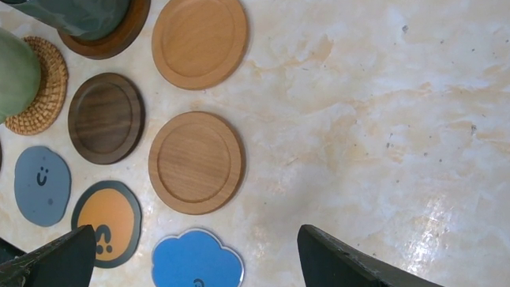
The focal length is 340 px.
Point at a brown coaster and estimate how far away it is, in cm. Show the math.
Position in the image: (27, 123)
Endpoints: (29, 134), (50, 43)
Span in the image = sqrt((50 - 29)^2 + (134 - 43)^2) = 93 px
Physical span: about 10.0 cm
Depth = focal length * physical span / span in the image = 340 * 10.0 / 93 = 36.6 cm
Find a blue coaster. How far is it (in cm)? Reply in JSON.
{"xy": [196, 271], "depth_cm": 30.5}
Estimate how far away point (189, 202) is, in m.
0.301
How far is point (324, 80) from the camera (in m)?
0.263
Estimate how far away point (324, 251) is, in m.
0.117
